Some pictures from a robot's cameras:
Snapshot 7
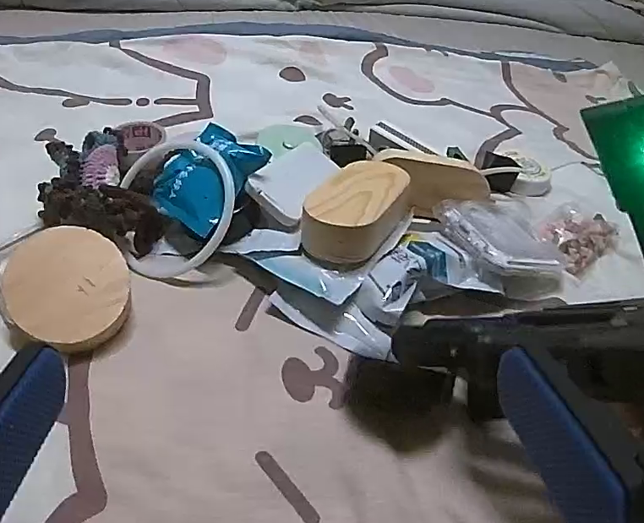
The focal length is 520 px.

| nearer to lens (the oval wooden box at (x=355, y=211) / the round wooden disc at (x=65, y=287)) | round wooden disc |
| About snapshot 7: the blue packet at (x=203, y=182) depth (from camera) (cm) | 28.5 |
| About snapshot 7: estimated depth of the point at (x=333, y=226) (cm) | 26.7 |
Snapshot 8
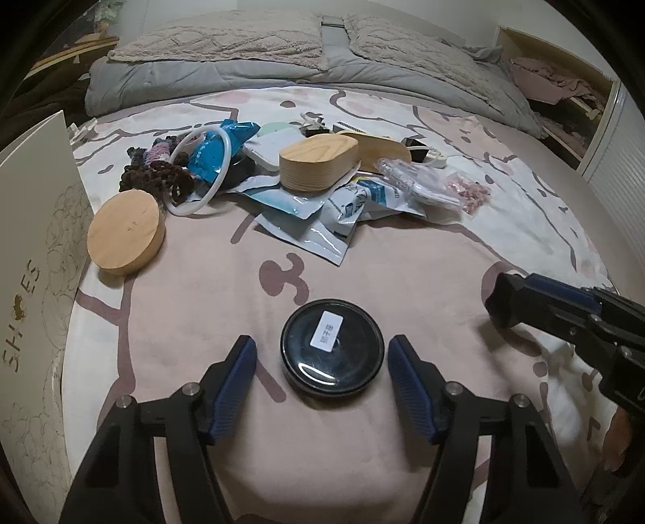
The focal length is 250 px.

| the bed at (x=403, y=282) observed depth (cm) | 15.3 |
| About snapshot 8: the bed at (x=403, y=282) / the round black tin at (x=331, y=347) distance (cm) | 7.2 |
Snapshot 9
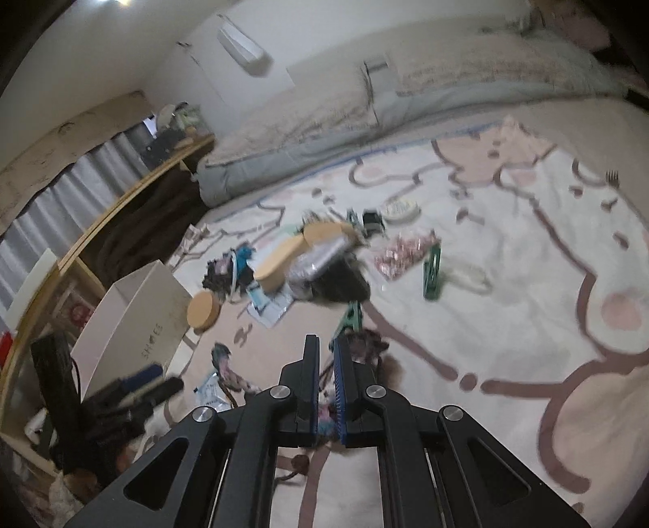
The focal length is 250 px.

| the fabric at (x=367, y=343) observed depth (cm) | 16.6 |
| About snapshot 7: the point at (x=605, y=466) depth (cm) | 7.0 |
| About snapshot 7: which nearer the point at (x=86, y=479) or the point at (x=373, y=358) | point at (x=86, y=479) |
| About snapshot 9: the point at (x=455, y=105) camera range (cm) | 56.0 |
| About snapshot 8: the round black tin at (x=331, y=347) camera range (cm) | 10.8 |
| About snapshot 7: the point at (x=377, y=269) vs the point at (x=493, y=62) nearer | point at (x=377, y=269) |
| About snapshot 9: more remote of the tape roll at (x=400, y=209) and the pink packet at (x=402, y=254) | tape roll |
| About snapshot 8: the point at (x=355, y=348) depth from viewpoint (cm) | 10.9 |
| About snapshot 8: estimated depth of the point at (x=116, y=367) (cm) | 9.8 |
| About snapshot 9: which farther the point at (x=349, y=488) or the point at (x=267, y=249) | point at (x=267, y=249) |
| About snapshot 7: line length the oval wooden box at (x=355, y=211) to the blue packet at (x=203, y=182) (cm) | 8.7 |
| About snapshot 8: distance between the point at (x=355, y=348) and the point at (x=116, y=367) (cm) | 13.3 |
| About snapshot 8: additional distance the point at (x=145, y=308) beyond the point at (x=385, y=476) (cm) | 4.0 |
